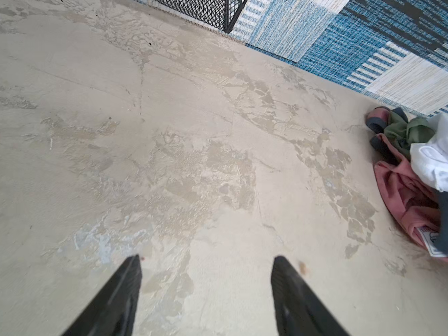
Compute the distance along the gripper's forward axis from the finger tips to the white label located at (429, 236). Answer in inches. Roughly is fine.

~7 inches

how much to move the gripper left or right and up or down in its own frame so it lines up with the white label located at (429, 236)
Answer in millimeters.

right by 343 millimeters and down by 191 millimeters

